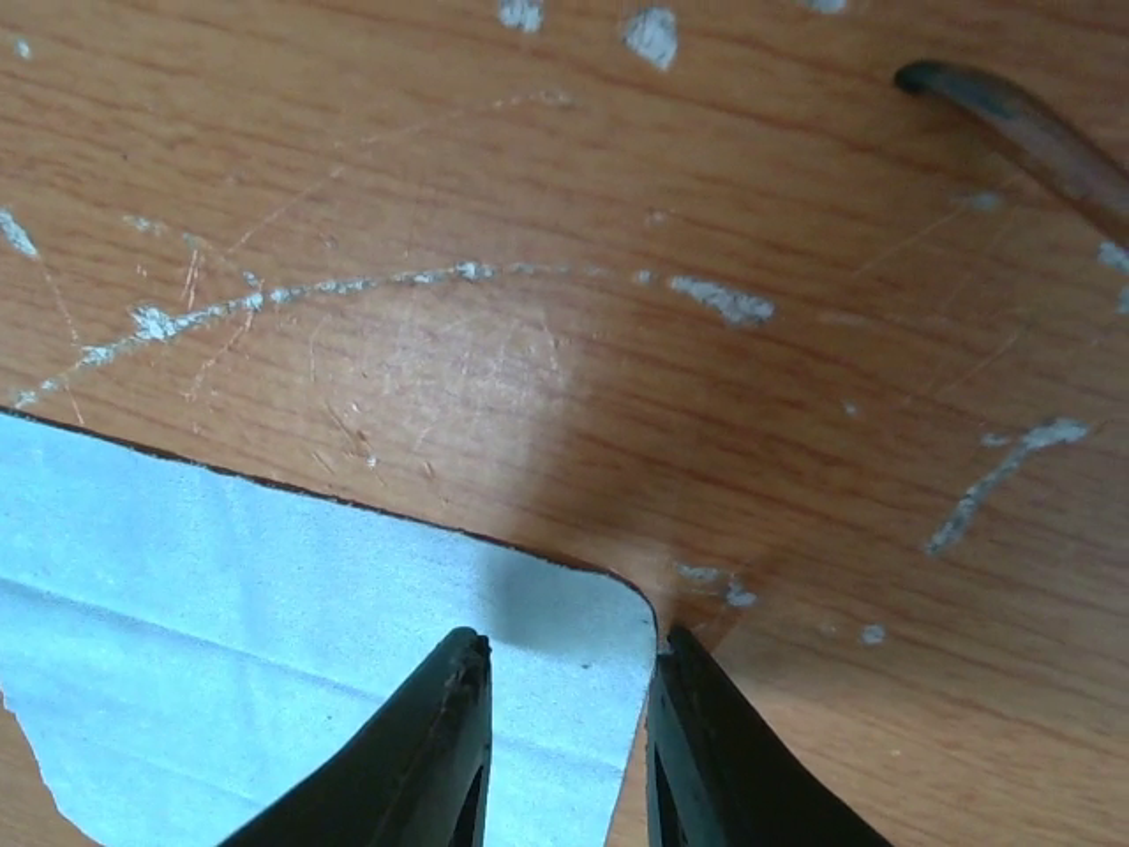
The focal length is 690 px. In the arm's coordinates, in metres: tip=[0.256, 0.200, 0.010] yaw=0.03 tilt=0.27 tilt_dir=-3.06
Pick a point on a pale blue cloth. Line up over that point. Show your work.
Pale blue cloth: at (205, 625)
Going straight down, the gripper lands at: (580, 638)
Gap right in the image: about -0.068 m
Gap up in the image: about -0.015 m
Image right, in the arm's axes = (cos(yaw), sin(yaw)) = (cos(0.03), sin(0.03)) = (1.000, 0.030)
Image up, in the arm's axes = (-sin(yaw), cos(yaw)) = (-0.030, 1.000)
Move = gap right * image right + gap up * image up = -0.068 * (1.000, 0.030) + (-0.015) * (-0.030, 1.000) = (-0.068, -0.017) m
Target = tip + move = (0.256, 0.200) + (-0.068, -0.017) = (0.188, 0.183) m
Distance to move = sqrt((-0.068)^2 + (-0.017)^2) = 0.070 m
Lined up already (within 0.02 m)? 0.070 >= 0.02, so no
